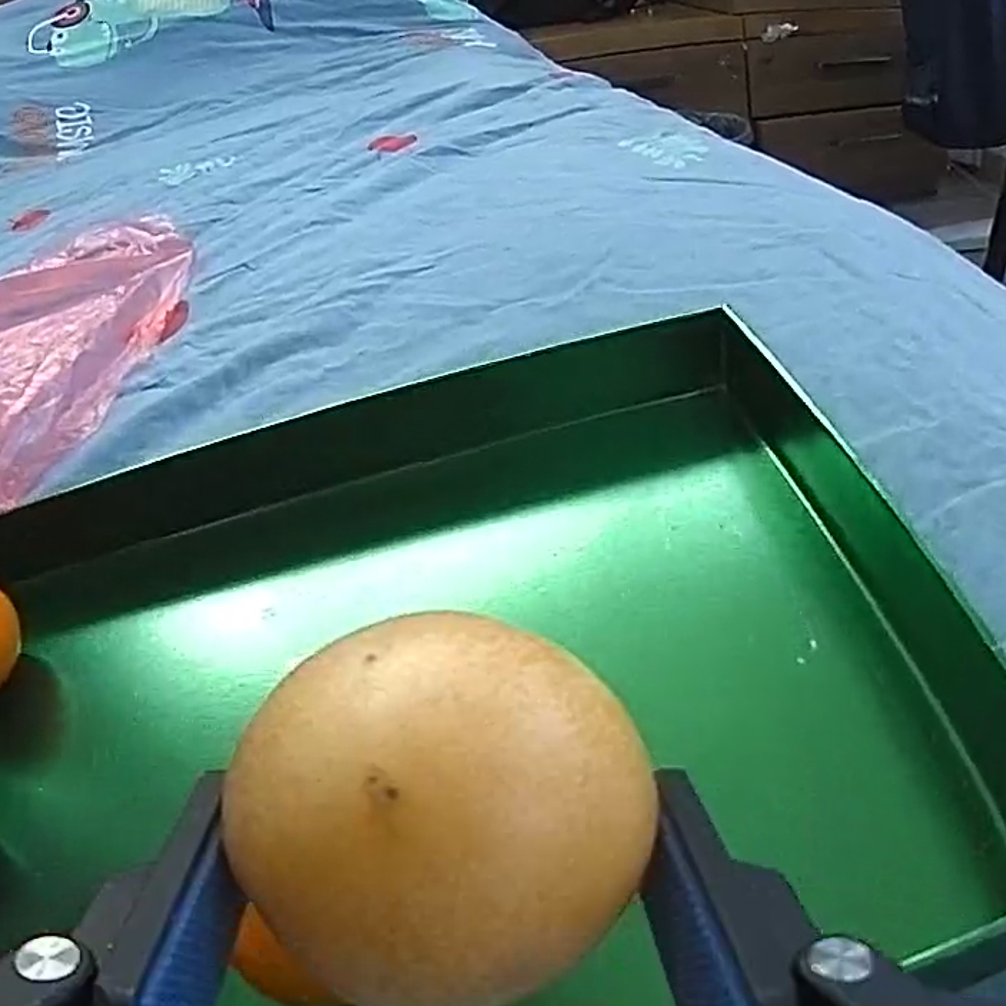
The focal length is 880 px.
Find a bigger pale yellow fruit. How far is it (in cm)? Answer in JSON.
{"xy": [444, 814], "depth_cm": 8.5}
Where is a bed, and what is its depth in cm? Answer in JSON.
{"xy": [326, 142], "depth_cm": 69.6}
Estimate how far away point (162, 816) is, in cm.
21.8
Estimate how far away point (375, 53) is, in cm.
100.9
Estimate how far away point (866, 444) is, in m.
0.254
